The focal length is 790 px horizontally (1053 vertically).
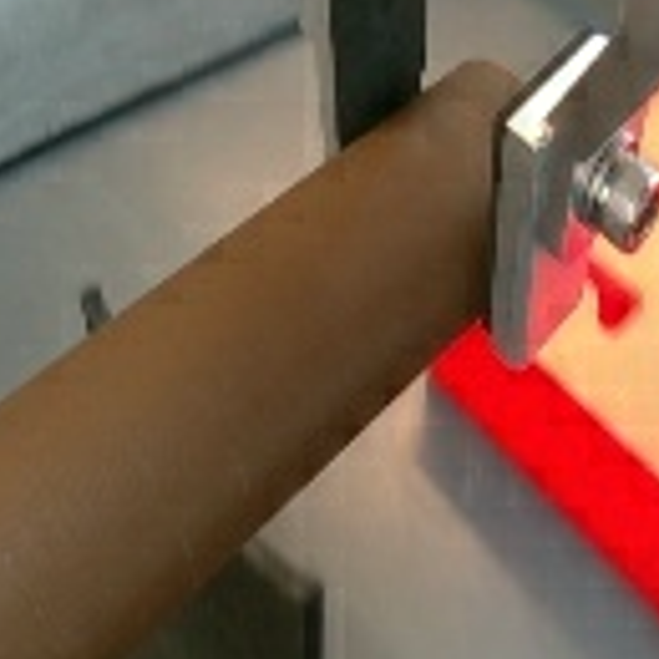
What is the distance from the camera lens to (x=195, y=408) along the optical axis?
0.121 m

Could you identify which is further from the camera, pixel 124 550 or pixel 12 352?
pixel 12 352

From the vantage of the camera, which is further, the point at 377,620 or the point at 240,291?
the point at 377,620

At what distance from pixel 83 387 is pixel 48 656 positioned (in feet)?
0.097

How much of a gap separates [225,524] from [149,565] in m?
0.013

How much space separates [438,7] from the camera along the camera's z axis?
547 mm

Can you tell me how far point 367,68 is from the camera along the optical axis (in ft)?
0.492

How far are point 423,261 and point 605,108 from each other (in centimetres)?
3.5

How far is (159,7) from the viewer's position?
0.476 metres

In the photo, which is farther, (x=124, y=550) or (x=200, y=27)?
(x=200, y=27)

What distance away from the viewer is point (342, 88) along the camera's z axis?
0.487ft

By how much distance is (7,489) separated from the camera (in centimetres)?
11.5

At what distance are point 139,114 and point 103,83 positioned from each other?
0.022m

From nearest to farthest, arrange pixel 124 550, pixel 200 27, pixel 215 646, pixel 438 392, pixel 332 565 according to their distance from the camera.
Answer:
1. pixel 124 550
2. pixel 215 646
3. pixel 332 565
4. pixel 438 392
5. pixel 200 27

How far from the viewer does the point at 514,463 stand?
1.095 ft

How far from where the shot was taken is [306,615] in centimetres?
22.4

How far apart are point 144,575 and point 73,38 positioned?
14.91 inches

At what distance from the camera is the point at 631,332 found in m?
0.308

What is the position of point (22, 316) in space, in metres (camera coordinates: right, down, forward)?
(-0.139, -0.004, 0.377)

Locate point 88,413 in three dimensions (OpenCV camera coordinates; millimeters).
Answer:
(-35, 9, 120)

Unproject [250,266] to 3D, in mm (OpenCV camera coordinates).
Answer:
(-12, -8, 131)

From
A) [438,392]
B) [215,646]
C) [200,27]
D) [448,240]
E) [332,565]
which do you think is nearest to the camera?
[448,240]

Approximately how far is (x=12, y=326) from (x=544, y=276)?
30.2 cm
